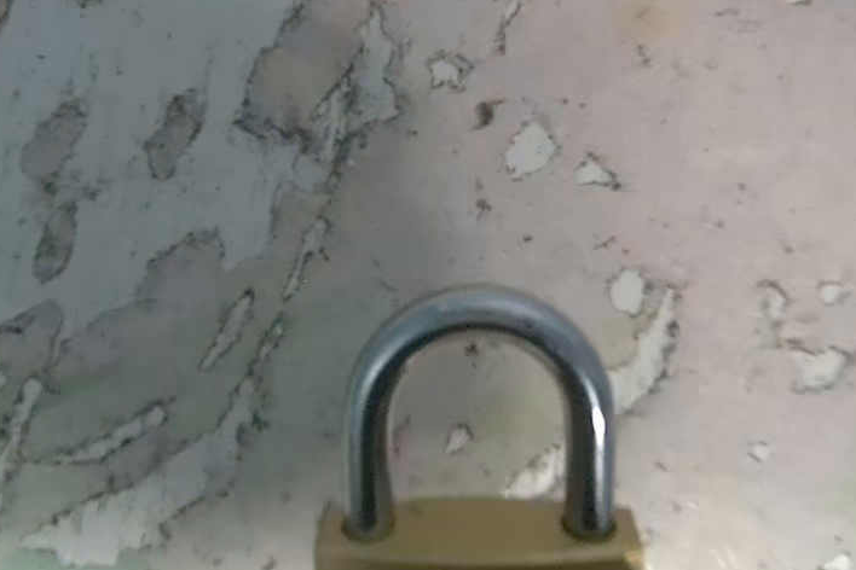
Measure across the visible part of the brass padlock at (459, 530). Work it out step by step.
True size ≈ 3.5 cm
Edges: (319, 530), (636, 530)
Apparent size = 636 - 319 = 317 px
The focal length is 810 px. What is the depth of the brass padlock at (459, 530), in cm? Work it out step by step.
Distance = focal length * true size / apparent size = 810 * 3.5 / 317 = 8.9 cm
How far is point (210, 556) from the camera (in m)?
0.12
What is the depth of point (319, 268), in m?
0.12
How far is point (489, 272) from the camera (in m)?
0.12
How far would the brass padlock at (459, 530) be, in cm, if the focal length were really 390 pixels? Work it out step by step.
Distance = focal length * true size / apparent size = 390 * 3.5 / 317 = 4.3 cm
